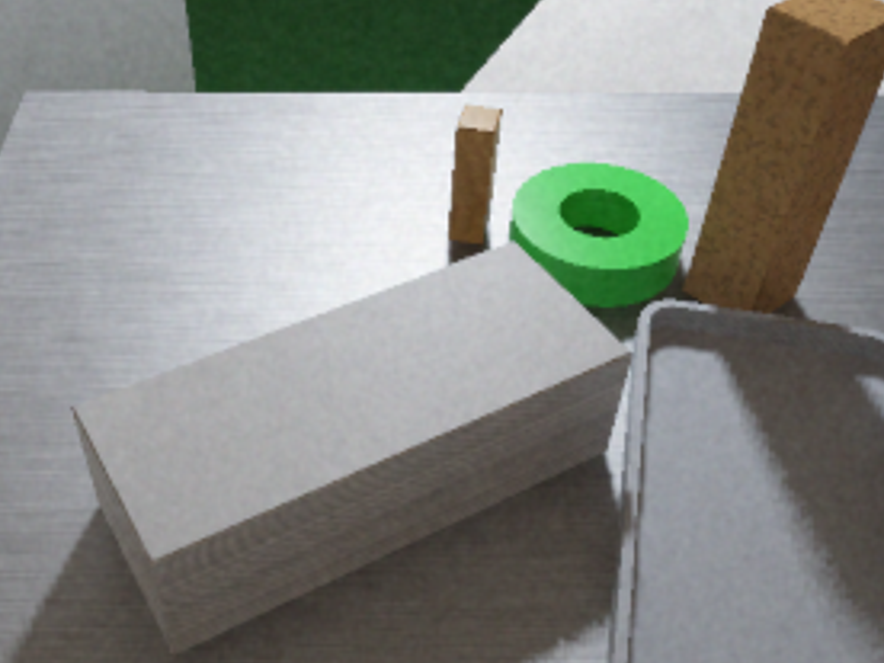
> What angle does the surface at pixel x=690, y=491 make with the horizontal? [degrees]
About 0°
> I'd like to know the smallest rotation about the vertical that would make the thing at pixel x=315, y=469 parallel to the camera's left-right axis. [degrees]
About 33°
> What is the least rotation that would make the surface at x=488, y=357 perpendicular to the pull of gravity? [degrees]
About 0°
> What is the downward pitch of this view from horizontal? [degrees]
About 43°
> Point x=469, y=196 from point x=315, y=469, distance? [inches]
About 7 inches
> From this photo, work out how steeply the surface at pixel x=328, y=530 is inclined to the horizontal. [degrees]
About 90°
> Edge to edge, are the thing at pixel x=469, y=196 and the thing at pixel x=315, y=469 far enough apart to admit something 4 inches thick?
No
